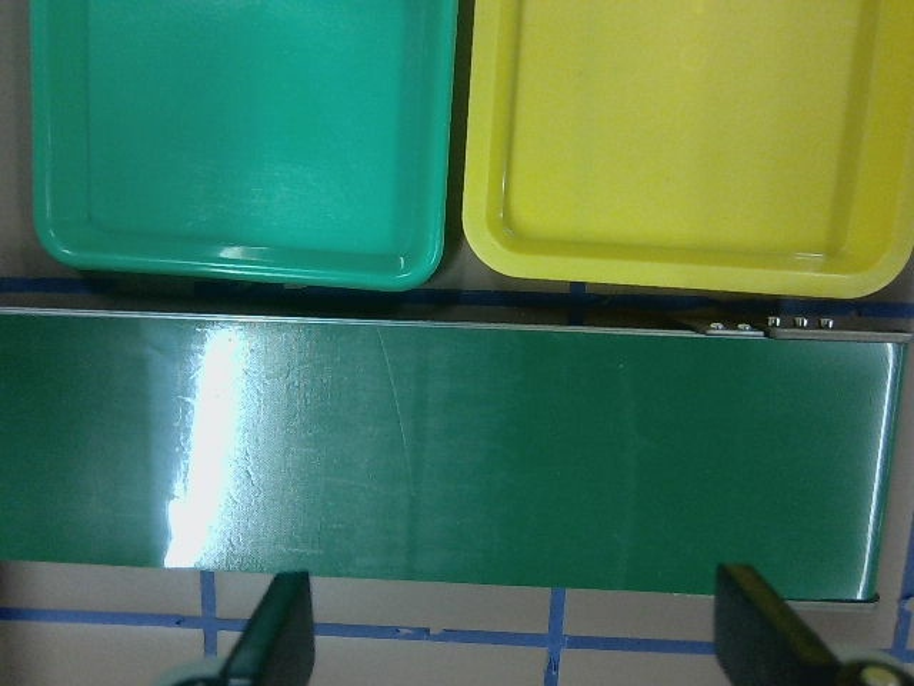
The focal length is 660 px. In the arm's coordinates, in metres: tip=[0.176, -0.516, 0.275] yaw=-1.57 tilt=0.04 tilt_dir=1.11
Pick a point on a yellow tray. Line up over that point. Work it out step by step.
Yellow tray: at (687, 143)
Spot straight below the gripper: (497, 411)
Offset right in the image ≈ 0.119 m
Offset up in the image ≈ 0.154 m
Image right, in the arm's axes = (cos(yaw), sin(yaw)) = (cos(-1.57), sin(-1.57)) = (0.001, -1.000)
Image up, in the arm's axes = (-sin(yaw), cos(yaw)) = (1.000, 0.001)
Move = offset right × image right + offset up × image up = 0.119 × (0.001, -1.000) + 0.154 × (1.000, 0.001) = (0.154, -0.119) m
New position = tip + move = (0.176, -0.516) + (0.154, -0.119) = (0.330, -0.635) m
Distance to move = √(0.154² + (-0.119)²) = 0.195 m
Lined up before moving (within 0.02 m)? 0.195 ≥ 0.02, so no
